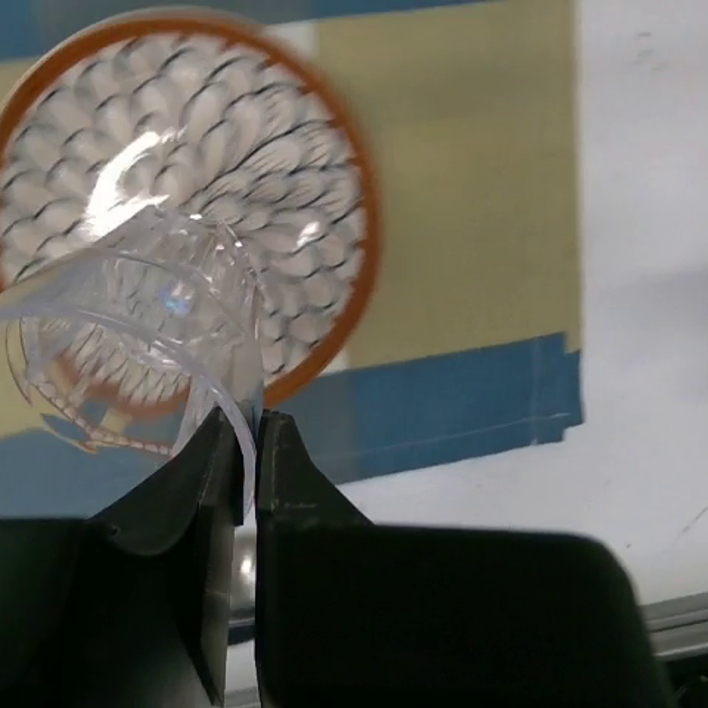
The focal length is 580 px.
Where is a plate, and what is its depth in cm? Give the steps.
Position in the image: (186, 111)
Endpoints: (2, 108), (377, 260)
Apparent size = √((377 - 2)² + (260 - 108)²) = 405 px
Actual size ≈ 19.7 cm
Depth = focal length · actual size / apparent size = 580 · 19.7 / 405 = 28.2 cm
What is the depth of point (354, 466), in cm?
38.3
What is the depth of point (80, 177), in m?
0.304
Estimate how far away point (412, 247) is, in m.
0.345
